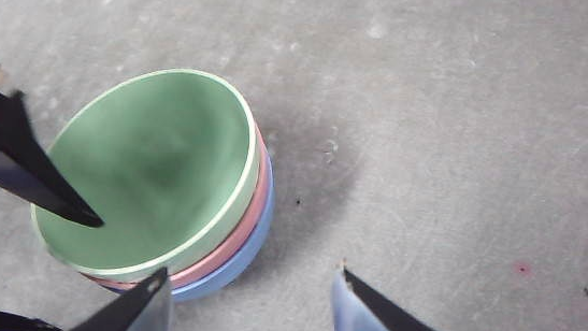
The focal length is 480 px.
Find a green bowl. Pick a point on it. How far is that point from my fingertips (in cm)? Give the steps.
Where the fingertips would meet: at (252, 278), depth ≈ 13.4 cm
Green bowl: at (161, 154), depth ≈ 36.5 cm
Ahead = object depth − fingertip depth = 36.5 − 13.4 = 23.1 cm
Right of the fingertips ≈ -6.8 cm
Down from the fingertips ≈ -5.0 cm
Total distance = √(ahead² + right² + down²) = √(23.1² + (-6.8)² + (-5.0)²) = 24.6 cm
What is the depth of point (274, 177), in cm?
39.9
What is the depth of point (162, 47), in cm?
51.0
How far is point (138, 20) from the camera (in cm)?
54.3
